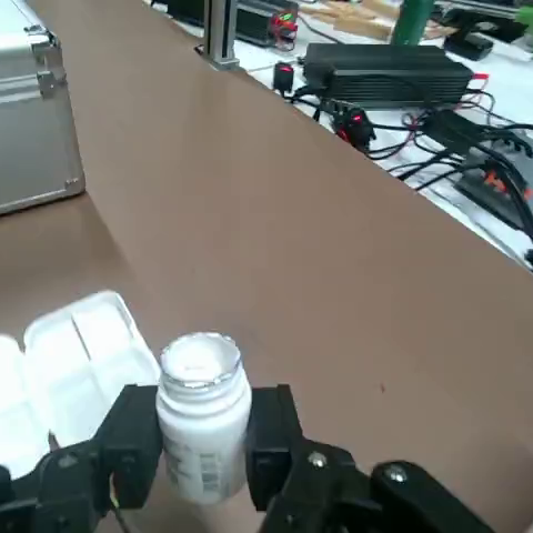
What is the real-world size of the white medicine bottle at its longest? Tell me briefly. Maybe 0.053 metres.
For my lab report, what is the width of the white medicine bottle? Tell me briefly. Around 0.025 metres, I'd say.
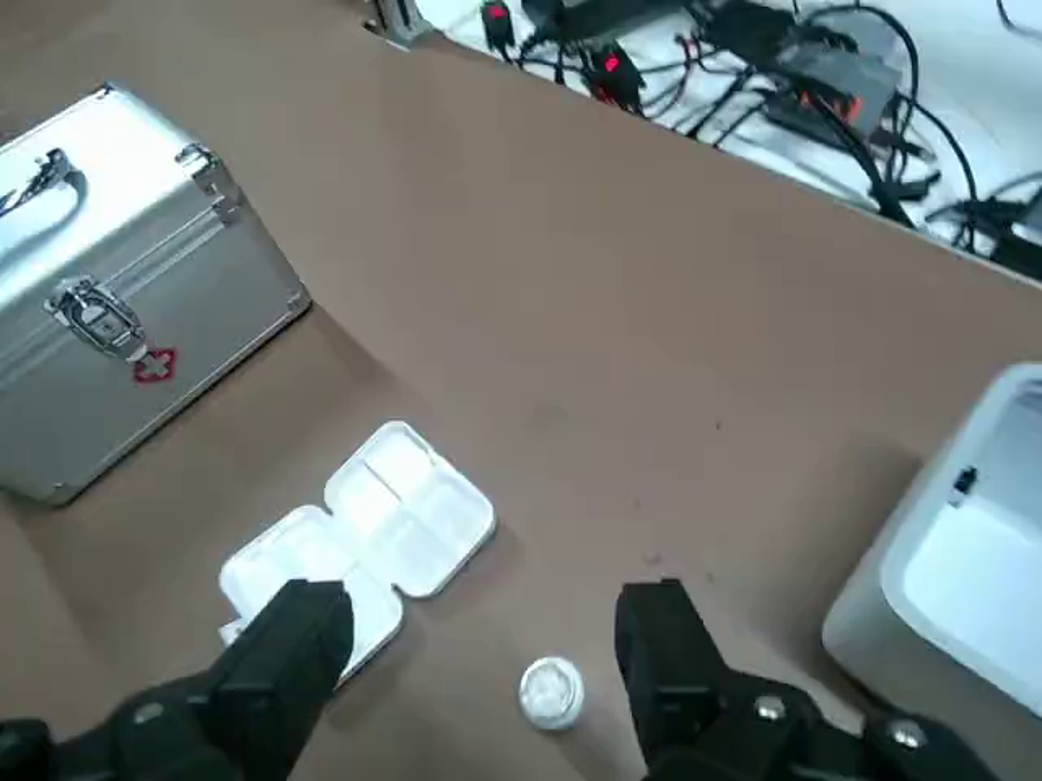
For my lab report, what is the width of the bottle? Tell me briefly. Around 0.033 metres, I'd say.
